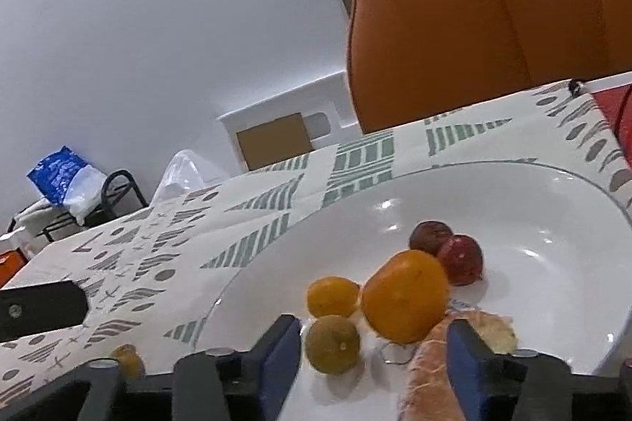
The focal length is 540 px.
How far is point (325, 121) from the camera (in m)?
1.702
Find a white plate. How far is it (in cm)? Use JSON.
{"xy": [562, 255], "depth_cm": 23.3}
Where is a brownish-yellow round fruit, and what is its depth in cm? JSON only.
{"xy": [333, 336], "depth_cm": 23.2}
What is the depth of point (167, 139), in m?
1.806
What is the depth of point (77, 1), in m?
1.582
